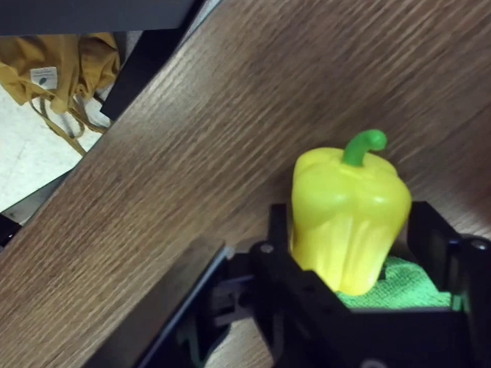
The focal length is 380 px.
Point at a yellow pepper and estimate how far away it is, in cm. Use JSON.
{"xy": [348, 215], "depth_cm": 14.7}
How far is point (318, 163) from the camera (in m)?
0.156
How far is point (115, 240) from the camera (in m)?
0.190
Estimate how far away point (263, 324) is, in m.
0.118
